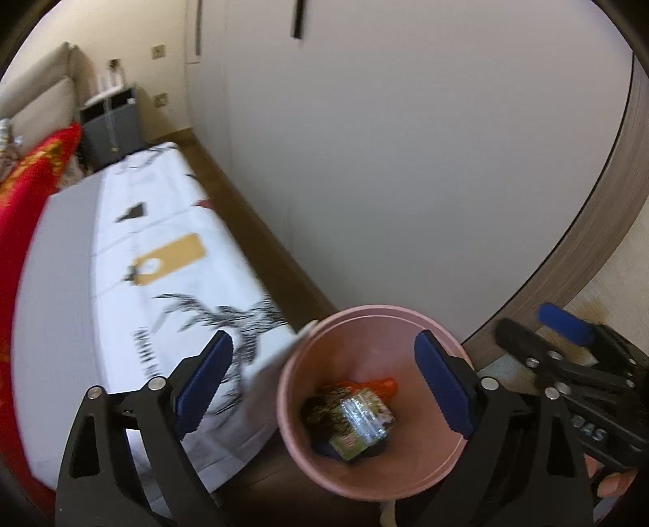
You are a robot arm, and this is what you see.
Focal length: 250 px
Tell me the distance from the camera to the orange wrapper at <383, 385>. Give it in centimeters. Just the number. 41
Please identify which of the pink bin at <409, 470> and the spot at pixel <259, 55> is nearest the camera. pink bin at <409, 470>
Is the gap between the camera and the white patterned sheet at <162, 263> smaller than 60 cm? yes
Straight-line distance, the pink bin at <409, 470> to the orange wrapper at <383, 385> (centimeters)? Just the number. 17
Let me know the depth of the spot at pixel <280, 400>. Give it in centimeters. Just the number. 23
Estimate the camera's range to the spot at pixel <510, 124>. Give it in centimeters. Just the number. 15
